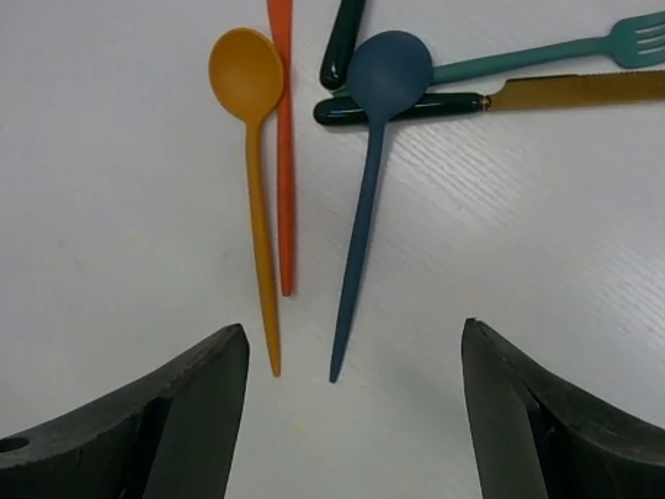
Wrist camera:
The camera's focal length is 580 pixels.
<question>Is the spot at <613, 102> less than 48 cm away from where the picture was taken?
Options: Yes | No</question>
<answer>Yes</answer>
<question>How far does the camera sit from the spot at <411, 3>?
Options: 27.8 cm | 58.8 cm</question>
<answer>27.8 cm</answer>
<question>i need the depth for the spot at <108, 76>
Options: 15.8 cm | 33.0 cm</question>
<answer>33.0 cm</answer>
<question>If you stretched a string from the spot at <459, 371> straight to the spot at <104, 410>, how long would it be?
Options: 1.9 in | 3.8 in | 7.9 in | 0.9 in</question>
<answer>7.9 in</answer>
